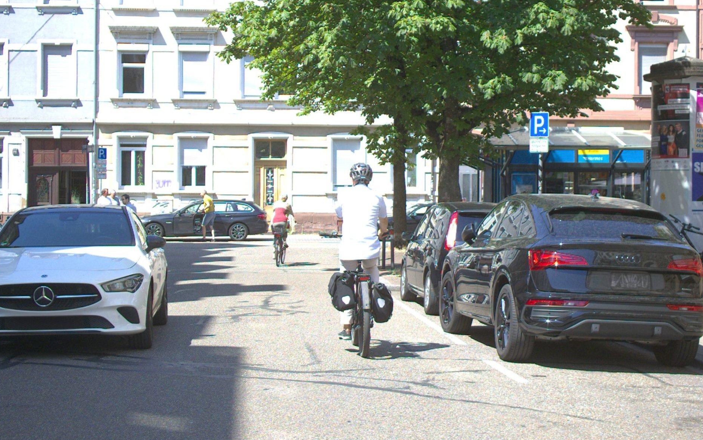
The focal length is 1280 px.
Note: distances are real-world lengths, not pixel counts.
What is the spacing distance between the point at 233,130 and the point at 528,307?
39516mm

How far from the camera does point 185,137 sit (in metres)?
50.2

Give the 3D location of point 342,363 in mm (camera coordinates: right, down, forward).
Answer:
(-78, 1306, 11786)

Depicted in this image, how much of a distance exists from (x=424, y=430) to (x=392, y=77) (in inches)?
751

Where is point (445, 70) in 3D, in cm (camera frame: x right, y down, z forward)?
(167, -263, 2272)

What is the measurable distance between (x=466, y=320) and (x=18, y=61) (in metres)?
38.4

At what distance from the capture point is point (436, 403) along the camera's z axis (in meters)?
9.32

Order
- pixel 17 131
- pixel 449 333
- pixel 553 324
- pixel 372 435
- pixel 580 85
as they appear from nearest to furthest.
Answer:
pixel 372 435
pixel 553 324
pixel 449 333
pixel 580 85
pixel 17 131

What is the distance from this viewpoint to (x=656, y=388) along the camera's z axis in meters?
10.9

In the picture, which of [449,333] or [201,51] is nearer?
[449,333]

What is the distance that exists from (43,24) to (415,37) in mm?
31739

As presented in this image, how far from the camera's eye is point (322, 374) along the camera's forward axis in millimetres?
11023

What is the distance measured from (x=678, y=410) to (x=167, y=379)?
13.3 ft

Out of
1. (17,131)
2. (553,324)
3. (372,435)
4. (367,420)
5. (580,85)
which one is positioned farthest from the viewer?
(17,131)

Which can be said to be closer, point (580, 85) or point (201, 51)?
point (580, 85)

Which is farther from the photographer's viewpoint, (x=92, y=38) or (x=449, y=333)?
(x=92, y=38)

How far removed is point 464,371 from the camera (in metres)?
11.4

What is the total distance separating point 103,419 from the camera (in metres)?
8.62

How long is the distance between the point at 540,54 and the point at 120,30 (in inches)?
1123

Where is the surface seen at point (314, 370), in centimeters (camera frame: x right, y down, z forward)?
(-33, 131, 1129)

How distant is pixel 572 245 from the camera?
11.6 metres

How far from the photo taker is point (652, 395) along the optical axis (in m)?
10.5

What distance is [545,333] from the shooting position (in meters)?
11.7
